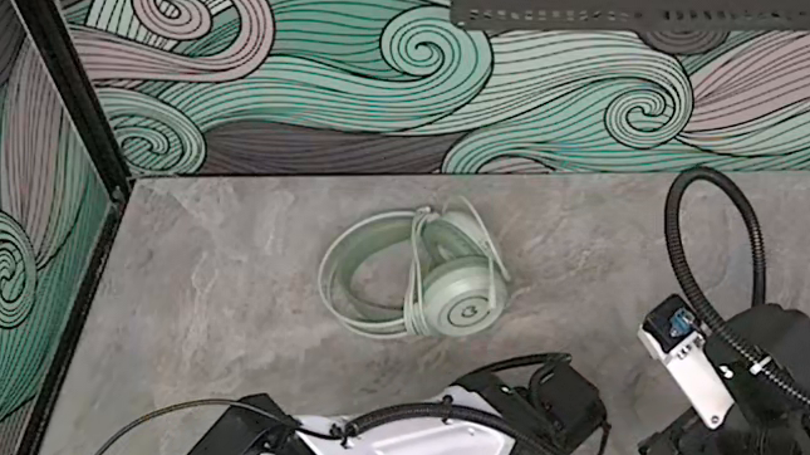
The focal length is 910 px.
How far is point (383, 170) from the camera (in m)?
1.262
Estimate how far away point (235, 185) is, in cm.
125.8
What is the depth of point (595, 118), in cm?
122.7
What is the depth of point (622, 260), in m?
1.151
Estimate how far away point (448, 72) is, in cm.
117.5
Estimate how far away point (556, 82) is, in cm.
118.7
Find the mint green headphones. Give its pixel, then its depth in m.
(423, 273), 1.036 m
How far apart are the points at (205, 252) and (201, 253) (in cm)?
0.5
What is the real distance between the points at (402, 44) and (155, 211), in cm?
40.4
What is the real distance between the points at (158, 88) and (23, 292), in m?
0.304
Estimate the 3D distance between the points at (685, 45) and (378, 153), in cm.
43.4
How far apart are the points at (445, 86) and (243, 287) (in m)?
0.363
